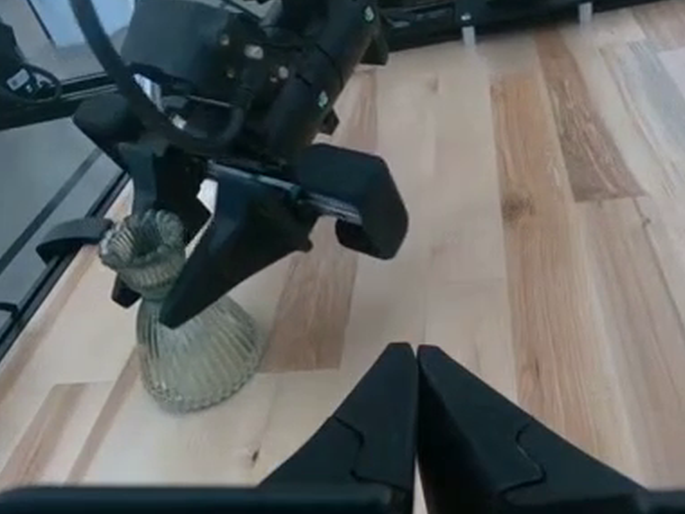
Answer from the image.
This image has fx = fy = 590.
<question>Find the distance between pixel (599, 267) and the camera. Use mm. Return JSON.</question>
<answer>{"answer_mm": 302}</answer>
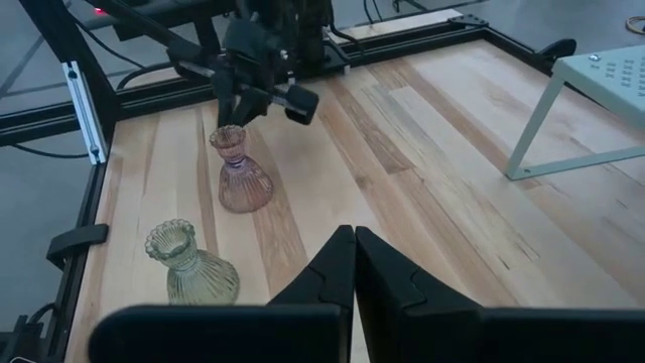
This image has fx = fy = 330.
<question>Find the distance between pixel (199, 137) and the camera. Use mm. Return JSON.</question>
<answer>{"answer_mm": 498}</answer>
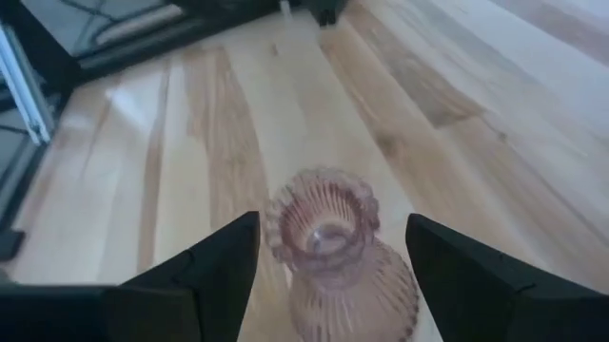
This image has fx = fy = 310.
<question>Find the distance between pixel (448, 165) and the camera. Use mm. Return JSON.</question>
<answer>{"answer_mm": 203}</answer>
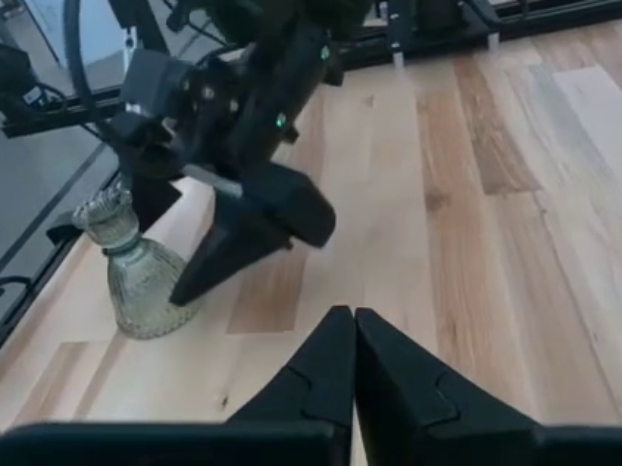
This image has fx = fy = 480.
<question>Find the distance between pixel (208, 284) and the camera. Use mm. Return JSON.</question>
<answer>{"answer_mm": 301}</answer>
